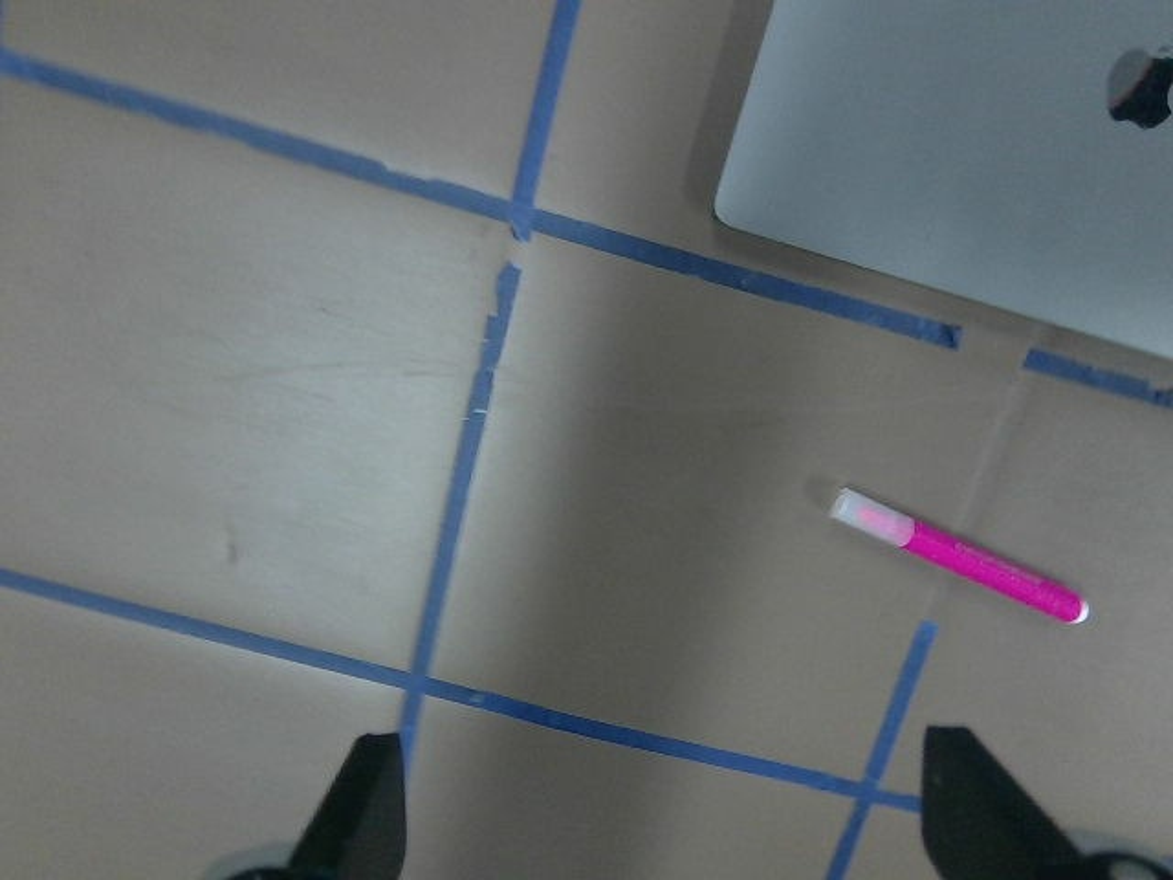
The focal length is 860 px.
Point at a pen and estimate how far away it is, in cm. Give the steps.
Position in the image: (853, 508)
Edges: (834, 501), (1087, 613)
Span in pixels = √((1087 - 834)² + (613 - 501)²) = 277 px
True span ≈ 15.5 cm
Distance = focal length × true span / span in pixels = 860 × 15.5 / 277 = 48.1 cm
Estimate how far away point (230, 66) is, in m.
0.40
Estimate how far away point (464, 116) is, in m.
0.41
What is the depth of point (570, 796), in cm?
49.7
